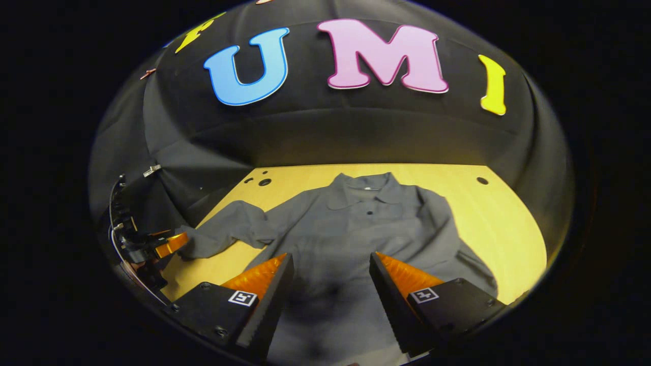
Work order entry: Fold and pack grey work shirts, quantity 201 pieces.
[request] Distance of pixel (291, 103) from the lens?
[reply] 0.433 m
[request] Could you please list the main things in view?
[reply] There is a grey collared shirt on a light wooden table, gripper jaws with orange parts, and colourful letters on a black backdrop.
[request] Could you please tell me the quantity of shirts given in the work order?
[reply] The work order gives a quantity of 201 pieces.
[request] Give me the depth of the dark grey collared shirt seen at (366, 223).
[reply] 0.363 m
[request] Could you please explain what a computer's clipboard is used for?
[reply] A clipboard temporarily holds copied or cut data so that it can be pasted elsewhere.
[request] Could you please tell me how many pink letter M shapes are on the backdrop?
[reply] Just one.
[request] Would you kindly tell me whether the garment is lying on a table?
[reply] Yes, the garment is lying on a table.
